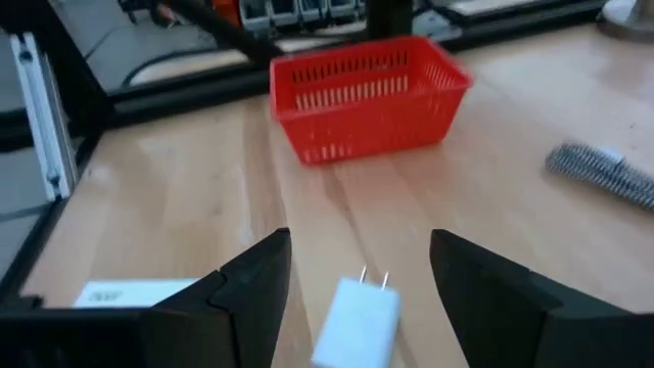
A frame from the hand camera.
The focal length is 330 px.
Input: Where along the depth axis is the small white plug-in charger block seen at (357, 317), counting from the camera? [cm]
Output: 17.1 centimeters.
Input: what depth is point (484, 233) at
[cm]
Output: 20.8 centimeters.
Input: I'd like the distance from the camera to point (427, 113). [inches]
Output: 10.0 inches.
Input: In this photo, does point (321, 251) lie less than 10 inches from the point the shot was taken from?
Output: Yes.
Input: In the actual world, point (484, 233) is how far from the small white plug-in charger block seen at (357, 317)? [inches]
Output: 3.9 inches.
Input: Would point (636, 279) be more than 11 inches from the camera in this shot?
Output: No.
